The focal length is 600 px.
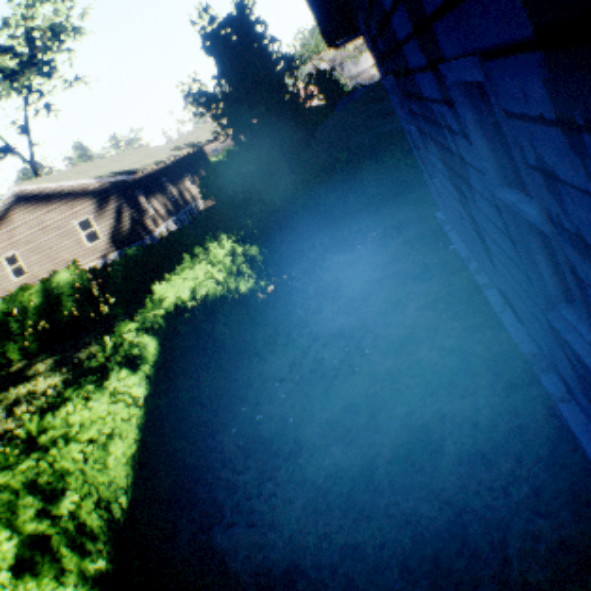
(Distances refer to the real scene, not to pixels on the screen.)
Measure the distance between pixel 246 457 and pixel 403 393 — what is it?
7.04ft

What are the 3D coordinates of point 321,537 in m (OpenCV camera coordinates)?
(0.24, 2.21, 6.06)

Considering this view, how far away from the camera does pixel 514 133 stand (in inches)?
88.3

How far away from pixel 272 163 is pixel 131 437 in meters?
18.3

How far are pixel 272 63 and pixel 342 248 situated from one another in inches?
334

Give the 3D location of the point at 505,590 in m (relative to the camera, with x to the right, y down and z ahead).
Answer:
(1.48, 2.04, 4.65)

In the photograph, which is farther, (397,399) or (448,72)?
(397,399)

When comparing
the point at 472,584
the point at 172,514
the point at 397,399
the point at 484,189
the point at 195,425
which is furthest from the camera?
the point at 195,425

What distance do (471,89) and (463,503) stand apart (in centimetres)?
381

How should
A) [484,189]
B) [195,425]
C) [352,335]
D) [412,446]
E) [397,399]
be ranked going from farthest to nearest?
1. [352,335]
2. [195,425]
3. [397,399]
4. [412,446]
5. [484,189]

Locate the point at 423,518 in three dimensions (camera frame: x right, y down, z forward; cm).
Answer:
(112, 190, 566)

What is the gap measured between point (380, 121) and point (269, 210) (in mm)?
13595

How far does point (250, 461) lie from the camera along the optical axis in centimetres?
796

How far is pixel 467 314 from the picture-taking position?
8.86 metres

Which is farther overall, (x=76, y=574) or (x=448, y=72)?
(x=76, y=574)

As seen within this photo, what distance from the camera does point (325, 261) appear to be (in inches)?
598

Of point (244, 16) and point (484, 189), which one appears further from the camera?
point (244, 16)

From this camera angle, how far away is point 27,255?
112 ft

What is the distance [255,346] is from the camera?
11.8 m

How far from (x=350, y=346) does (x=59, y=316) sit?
1408 centimetres

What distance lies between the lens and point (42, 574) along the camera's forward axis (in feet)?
17.3

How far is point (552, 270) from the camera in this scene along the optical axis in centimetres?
344

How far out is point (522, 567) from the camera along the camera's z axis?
4.75 meters
